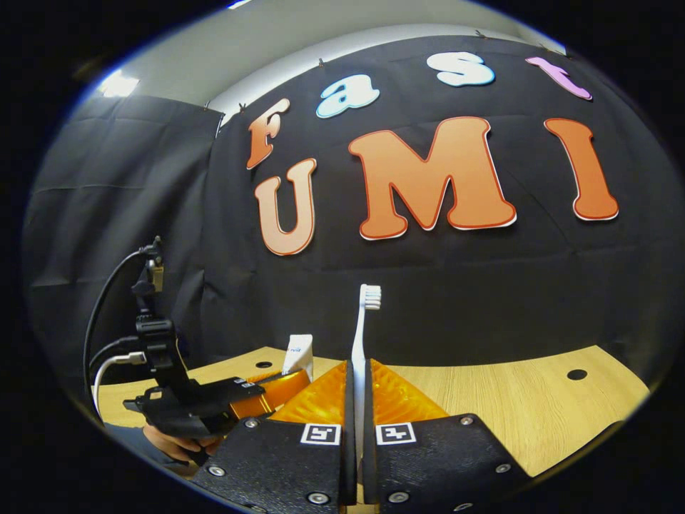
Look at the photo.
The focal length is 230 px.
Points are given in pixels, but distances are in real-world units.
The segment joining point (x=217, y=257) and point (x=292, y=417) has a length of 903 mm.
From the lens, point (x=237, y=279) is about 814 mm away.
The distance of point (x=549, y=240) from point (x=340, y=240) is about 522 mm.
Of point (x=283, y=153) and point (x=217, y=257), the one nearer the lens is point (x=283, y=153).
